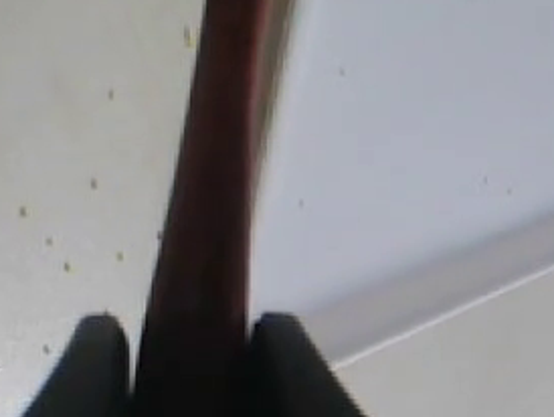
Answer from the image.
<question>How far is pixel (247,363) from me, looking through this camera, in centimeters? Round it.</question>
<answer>11</answer>
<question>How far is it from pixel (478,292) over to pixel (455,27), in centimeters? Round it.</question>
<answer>13</answer>
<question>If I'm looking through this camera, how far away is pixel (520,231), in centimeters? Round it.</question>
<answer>41</answer>
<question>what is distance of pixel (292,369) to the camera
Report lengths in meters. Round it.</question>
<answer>0.10</answer>
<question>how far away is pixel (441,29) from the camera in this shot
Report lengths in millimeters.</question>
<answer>297</answer>
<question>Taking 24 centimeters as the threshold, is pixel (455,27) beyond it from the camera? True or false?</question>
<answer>True.</answer>
